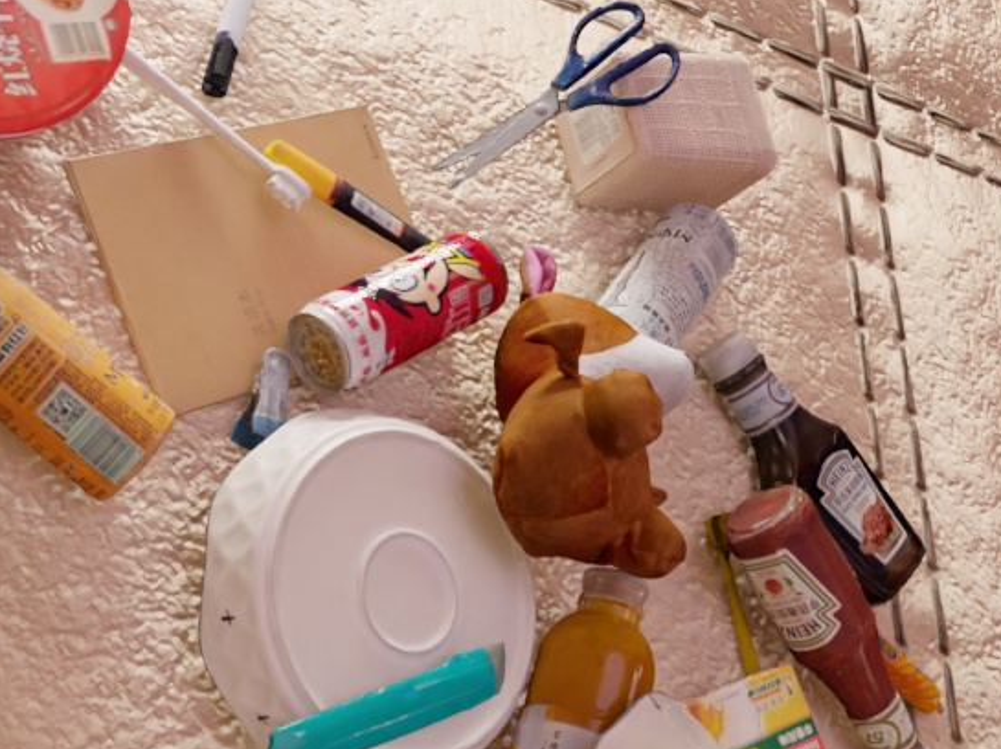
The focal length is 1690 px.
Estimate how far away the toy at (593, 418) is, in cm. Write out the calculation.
Edge pixels: (591, 300), (591, 565)
Actual size ≈ 14.7 cm
Size in the image = 565 − 300 = 265 px
Depth = focal length × actual size ÷ size in the image = 1690 × 14.7 ÷ 265 = 93.7 cm
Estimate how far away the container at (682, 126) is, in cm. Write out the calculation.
Edge pixels: (556, 131), (770, 131)
Actual size ≈ 14.1 cm
Size in the image = 770 − 556 = 214 px
Depth = focal length × actual size ÷ size in the image = 1690 × 14.1 ÷ 214 = 111.4 cm
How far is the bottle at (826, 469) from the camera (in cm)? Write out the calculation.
Edge pixels: (703, 356), (912, 575)
Actual size ≈ 19.9 cm
Size in the image = √((912 − 703)² + (575 − 356)²) = 303 px
Depth = focal length × actual size ÷ size in the image = 1690 × 19.9 ÷ 303 = 111.0 cm
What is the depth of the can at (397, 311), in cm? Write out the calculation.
Edge pixels: (293, 364), (501, 260)
Actual size ≈ 13.0 cm
Size in the image = √((501 − 293)² + (364 − 260)²) = 233 px
Depth = focal length × actual size ÷ size in the image = 1690 × 13.0 ÷ 233 = 94.3 cm
